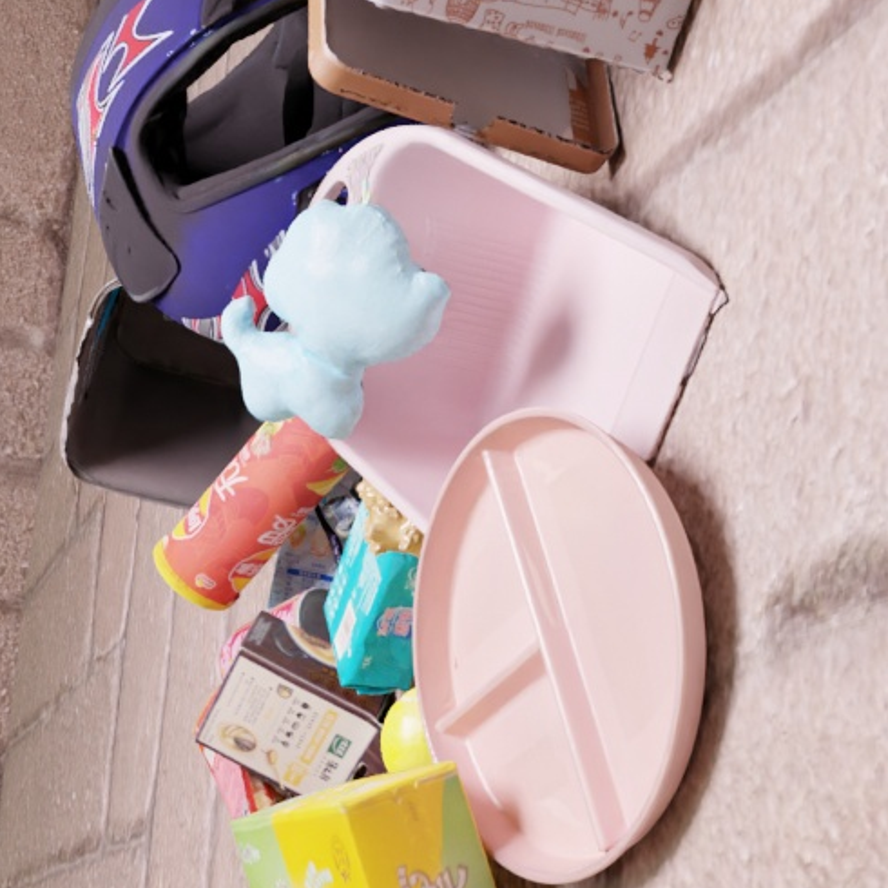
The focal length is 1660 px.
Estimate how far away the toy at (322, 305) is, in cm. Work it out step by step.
Edges: (403, 232), (250, 411)
Actual size ≈ 13.2 cm
Size in pixels = √((403 - 250)² + (411 - 232)²) = 235 px
Depth = focal length · actual size / size in pixels = 1660 · 13.2 / 235 = 93.2 cm
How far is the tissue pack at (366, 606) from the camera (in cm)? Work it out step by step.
Edges: (373, 493), (363, 694)
Actual size ≈ 13.0 cm
Size in pixels = √((373 - 363)² + (694 - 493)²) = 201 px
Depth = focal length · actual size / size in pixels = 1660 · 13.0 / 201 = 107.4 cm
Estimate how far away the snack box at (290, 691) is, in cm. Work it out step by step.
Edges: (221, 676), (379, 767)
Actual size ≈ 12.4 cm
Size in pixels = √((379 - 221)² + (767 - 676)²) = 182 px
Depth = focal length · actual size / size in pixels = 1660 · 12.4 / 182 = 113.1 cm
